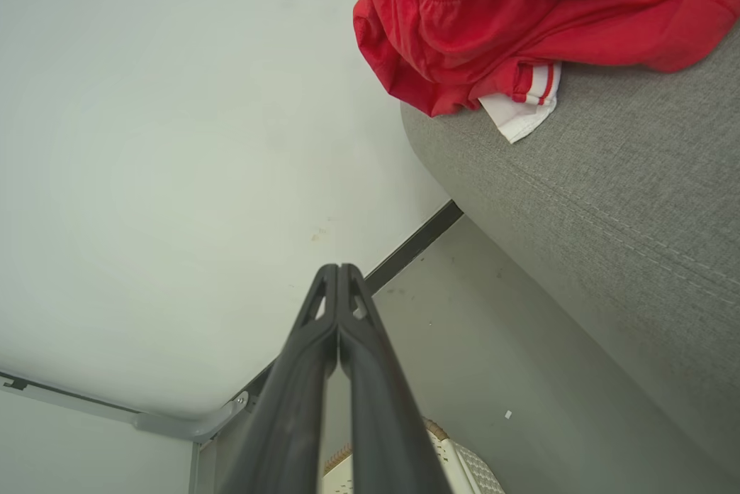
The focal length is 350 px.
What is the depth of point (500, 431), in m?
0.480
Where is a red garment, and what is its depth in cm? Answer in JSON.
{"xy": [455, 38], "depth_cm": 20.3}
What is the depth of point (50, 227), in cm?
55.4
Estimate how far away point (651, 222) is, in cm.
16.9
